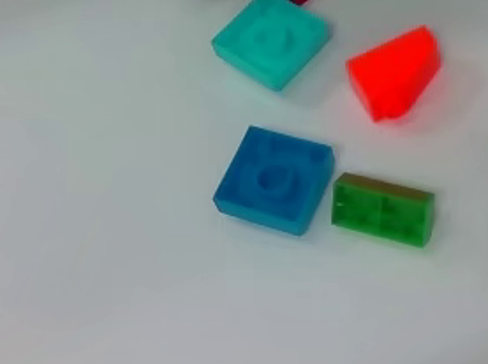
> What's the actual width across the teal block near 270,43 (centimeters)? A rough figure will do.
about 3 cm
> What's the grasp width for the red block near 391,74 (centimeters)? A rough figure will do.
about 2 cm
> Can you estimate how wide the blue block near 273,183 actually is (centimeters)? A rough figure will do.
about 3 cm
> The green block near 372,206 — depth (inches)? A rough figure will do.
about 13 in
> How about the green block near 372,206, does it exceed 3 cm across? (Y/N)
N
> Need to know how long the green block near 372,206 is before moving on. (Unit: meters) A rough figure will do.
about 0.03 m
